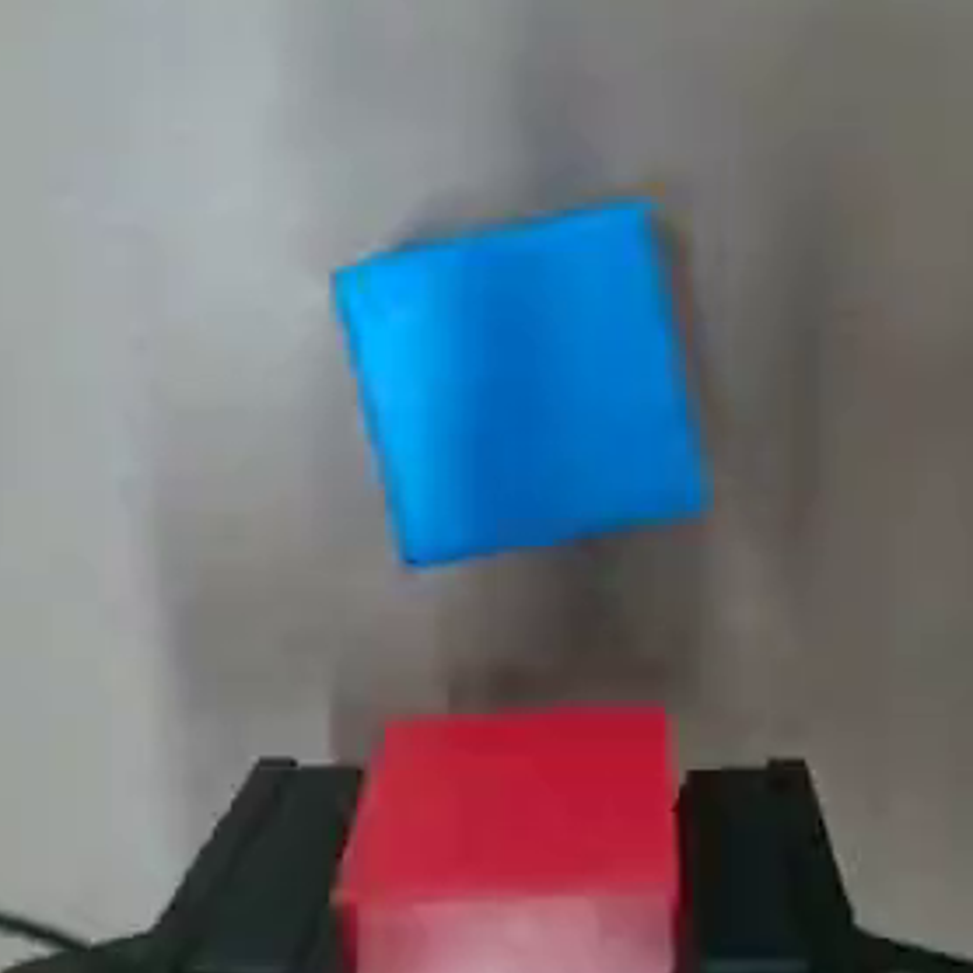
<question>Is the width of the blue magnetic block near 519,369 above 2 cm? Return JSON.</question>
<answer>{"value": true}</answer>
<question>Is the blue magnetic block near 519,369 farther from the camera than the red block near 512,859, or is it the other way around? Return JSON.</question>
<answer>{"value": "blue magnetic block"}</answer>
